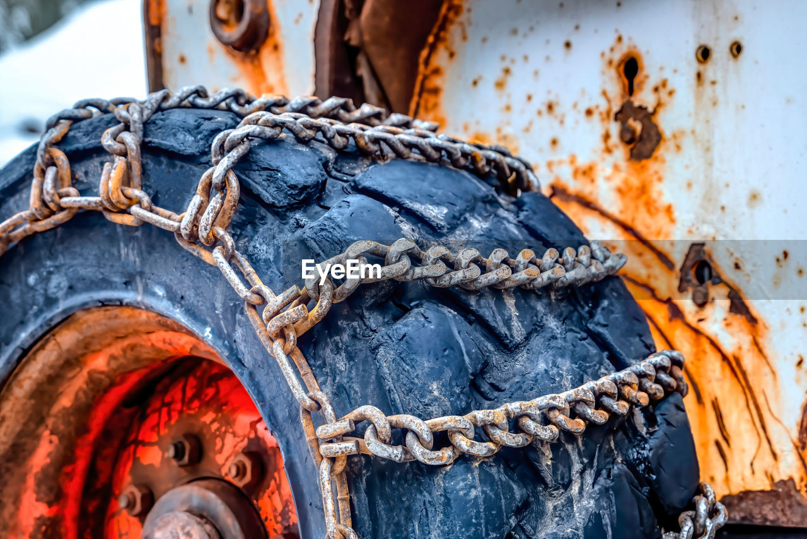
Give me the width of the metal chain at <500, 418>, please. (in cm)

3.8cm

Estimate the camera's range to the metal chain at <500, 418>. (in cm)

72.2cm

